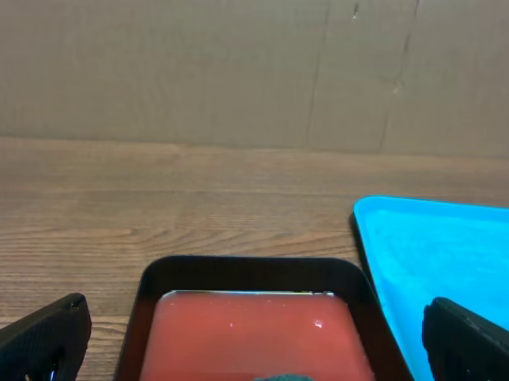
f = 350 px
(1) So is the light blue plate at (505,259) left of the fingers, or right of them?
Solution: right
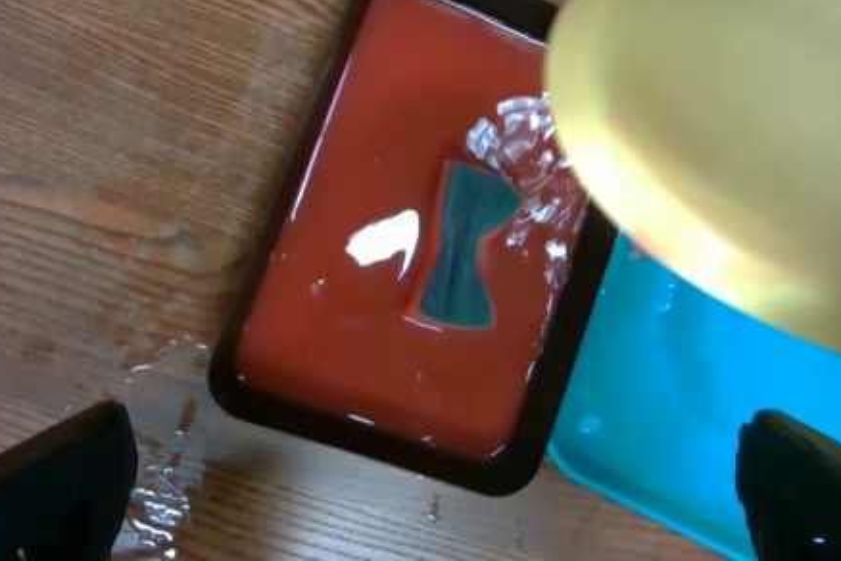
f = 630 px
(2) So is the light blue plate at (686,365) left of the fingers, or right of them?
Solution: right
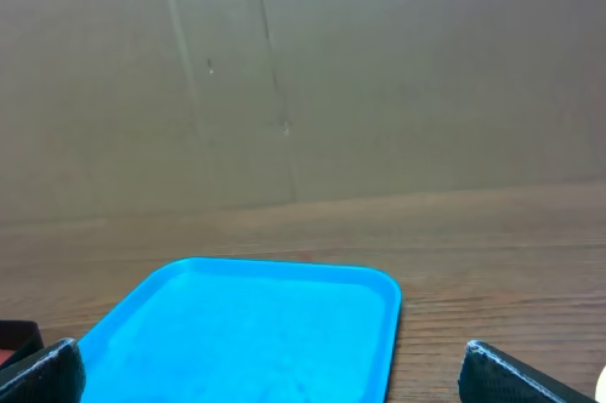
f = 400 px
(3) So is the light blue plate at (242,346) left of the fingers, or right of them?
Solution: left
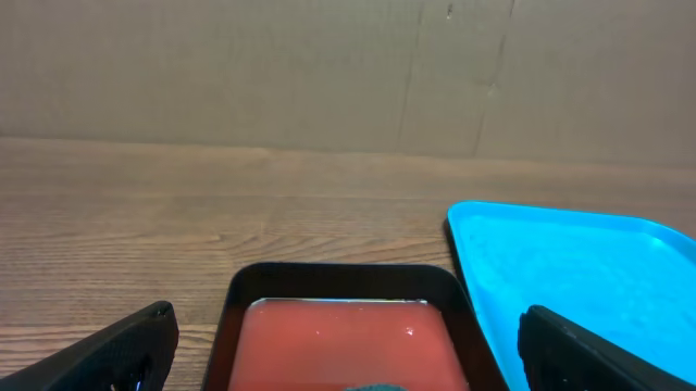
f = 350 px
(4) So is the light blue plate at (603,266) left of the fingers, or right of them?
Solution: right
